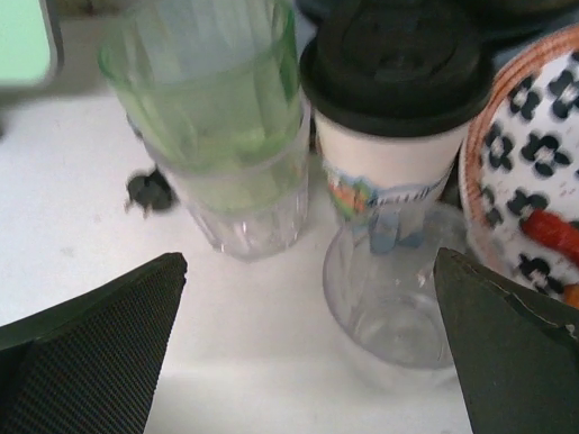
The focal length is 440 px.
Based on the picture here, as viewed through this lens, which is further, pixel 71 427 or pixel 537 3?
pixel 537 3

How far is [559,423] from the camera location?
0.074 m

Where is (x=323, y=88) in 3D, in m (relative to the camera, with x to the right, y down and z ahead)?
(0.015, -0.055, 0.189)

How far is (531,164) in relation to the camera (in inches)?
9.33

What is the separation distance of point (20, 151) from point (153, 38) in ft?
0.686

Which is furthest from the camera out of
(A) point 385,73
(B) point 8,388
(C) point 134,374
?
(A) point 385,73

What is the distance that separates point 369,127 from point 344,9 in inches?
2.53

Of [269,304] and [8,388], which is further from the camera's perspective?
[269,304]

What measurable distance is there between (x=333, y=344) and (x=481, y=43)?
16.3 cm

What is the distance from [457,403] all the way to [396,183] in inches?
4.38

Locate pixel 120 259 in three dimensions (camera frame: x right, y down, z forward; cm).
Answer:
(-10.7, 2.7, 28.5)

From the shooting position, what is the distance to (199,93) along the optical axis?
0.531 ft

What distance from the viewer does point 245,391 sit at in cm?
22.9

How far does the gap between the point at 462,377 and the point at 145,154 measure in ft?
0.919

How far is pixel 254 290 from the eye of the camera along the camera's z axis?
0.261 m

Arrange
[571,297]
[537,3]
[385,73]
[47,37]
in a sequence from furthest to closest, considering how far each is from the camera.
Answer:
[47,37] > [537,3] > [571,297] > [385,73]

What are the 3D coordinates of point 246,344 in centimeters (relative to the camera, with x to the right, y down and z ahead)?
(-2.3, 6.9, 24.3)

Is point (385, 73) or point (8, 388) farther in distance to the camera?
point (385, 73)

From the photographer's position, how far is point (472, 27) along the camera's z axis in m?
0.185

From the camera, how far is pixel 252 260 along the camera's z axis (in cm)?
27.1

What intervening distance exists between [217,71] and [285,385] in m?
0.169

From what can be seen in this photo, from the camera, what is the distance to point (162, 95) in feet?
0.534

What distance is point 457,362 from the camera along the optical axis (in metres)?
0.127
